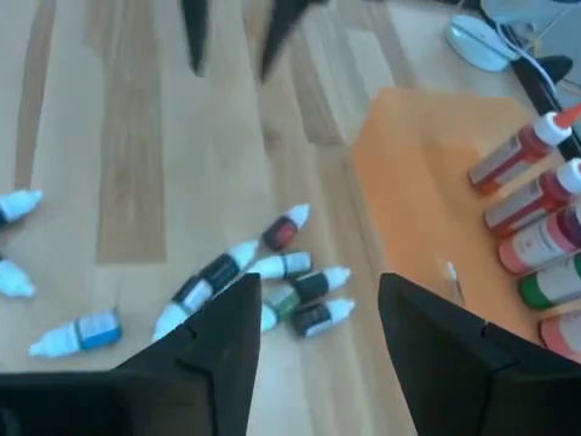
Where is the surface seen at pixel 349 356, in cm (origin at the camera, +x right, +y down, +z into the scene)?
(4.3, 10.1, 28.7)

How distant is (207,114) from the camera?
1.147ft

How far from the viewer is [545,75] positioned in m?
0.54

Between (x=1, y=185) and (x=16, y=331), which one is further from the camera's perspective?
(x=1, y=185)

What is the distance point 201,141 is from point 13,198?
14.4 centimetres

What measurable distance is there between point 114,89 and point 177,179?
101 millimetres

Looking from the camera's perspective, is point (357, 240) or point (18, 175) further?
point (357, 240)

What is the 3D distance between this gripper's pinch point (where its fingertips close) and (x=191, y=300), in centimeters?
16.1

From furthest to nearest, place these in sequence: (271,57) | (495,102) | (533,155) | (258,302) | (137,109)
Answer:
(495,102)
(533,155)
(137,109)
(271,57)
(258,302)

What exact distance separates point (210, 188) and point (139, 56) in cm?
15.0

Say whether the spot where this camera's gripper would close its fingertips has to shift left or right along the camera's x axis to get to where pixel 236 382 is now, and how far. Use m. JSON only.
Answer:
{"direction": "left", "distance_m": 0.019}

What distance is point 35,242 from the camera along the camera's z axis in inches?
9.93

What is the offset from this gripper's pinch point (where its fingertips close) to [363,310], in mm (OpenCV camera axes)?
(49, 53, 199)

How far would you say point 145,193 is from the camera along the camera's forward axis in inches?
11.59

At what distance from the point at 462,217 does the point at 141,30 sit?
36.1 cm

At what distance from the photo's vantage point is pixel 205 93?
36.0 centimetres

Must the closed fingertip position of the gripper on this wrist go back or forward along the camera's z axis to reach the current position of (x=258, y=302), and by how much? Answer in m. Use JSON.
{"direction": "back", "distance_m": 0.017}

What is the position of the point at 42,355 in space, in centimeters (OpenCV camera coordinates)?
(-14.0, 7.8, 21.8)

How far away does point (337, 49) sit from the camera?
1.497 feet

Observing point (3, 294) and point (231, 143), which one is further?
point (231, 143)

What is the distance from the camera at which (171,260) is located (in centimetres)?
27.7

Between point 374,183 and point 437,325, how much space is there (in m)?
0.31

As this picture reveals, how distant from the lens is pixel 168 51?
37.0cm

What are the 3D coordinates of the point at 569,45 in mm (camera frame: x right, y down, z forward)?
(1787, -1105, 2533)

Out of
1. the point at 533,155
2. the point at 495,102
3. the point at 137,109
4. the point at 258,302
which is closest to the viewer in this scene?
the point at 258,302

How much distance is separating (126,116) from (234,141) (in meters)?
0.09

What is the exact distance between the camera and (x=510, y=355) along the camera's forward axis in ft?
0.20
